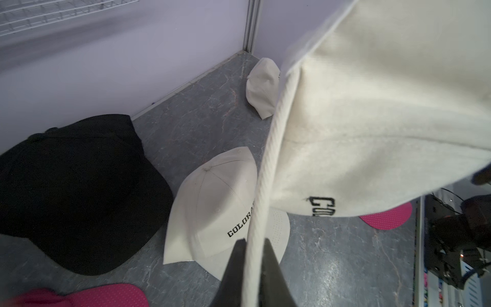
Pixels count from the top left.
is the gripper right of the black cap

yes

From this vantage point, how far off is the black cap? Reply in plain English.

I'd estimate 25.3 centimetres.

What's the remaining forward stroke to the brim located at [91, 247]? Reply in plain English.

11.4 centimetres along the approach axis.

In the left-right direction, how far is the brim located at [91, 247] from the fingers? Reply in plain English.

I'd say 24.4 centimetres left.

